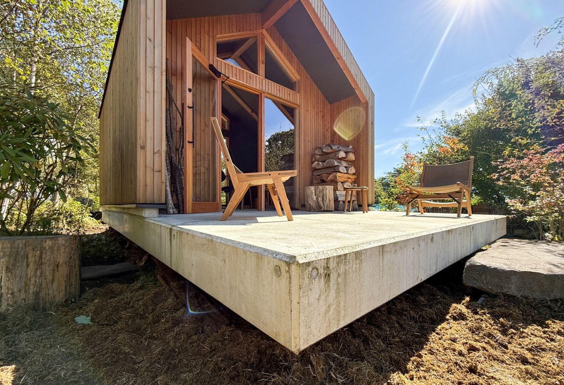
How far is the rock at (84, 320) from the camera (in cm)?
166.5
